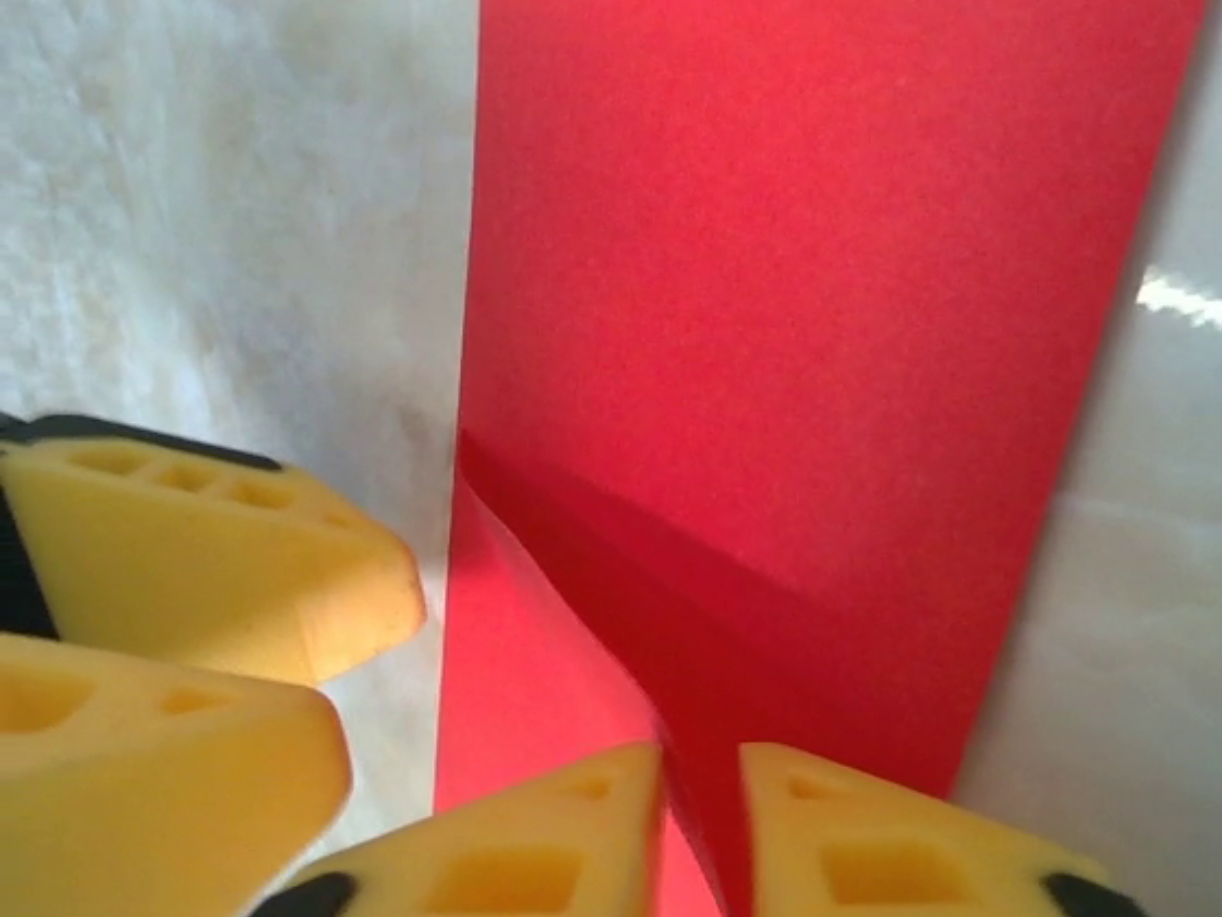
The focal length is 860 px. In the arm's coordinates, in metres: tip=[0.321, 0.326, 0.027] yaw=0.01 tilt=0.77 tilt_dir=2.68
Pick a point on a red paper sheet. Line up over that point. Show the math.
Red paper sheet: at (812, 182)
Going straight down, the gripper lands at: (776, 741)
Error right in the image ≈ 0.005 m
Error up in the image ≈ 0.064 m
Image right, in the arm's axes = (cos(yaw), sin(yaw)) = (cos(0.01), sin(0.01)) = (1.000, 0.010)
Image up, in the arm's axes = (-sin(yaw), cos(yaw)) = (-0.010, 1.000)
Move = error right × image right + error up × image up = 0.005 × (1.000, 0.010) + 0.064 × (-0.010, 1.000) = (0.004, 0.064) m
New position = tip + move = (0.321, 0.326) + (0.004, 0.064) = (0.325, 0.390) m
Length of the move = √(0.004² + 0.064²) = 0.064 m
Lined up to begin with (within 0.02 m)? 0.064 ≥ 0.02, so no
